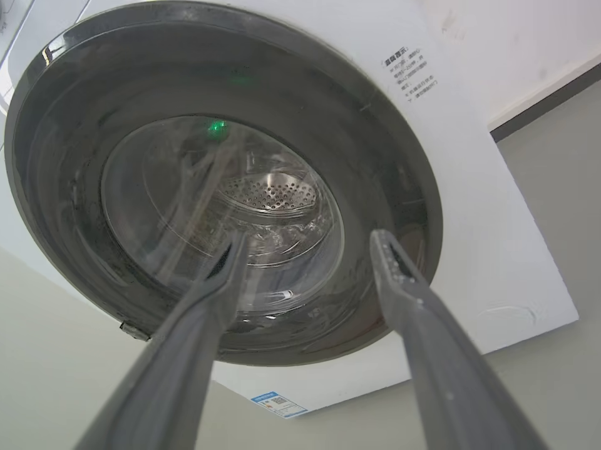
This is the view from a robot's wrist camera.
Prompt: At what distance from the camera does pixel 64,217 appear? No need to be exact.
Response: 15 inches.

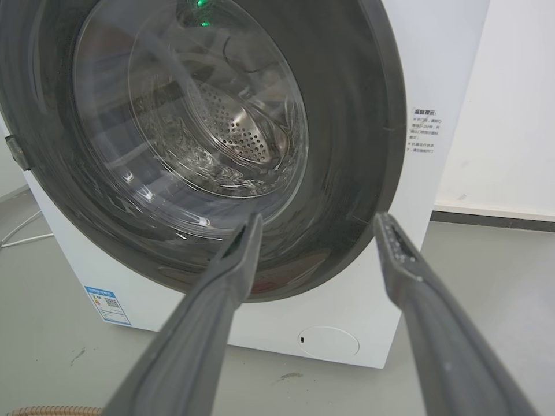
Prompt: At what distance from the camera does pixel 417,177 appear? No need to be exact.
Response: 13 inches.

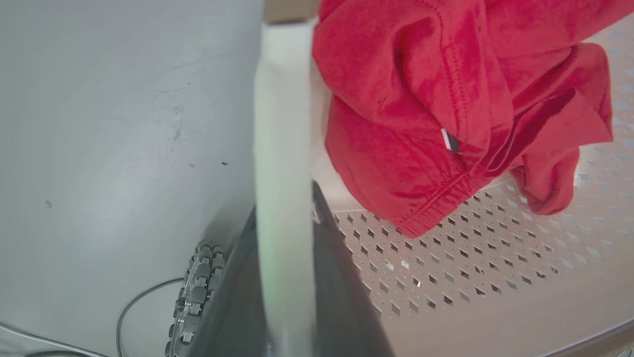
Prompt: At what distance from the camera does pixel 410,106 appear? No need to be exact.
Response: 7 inches.

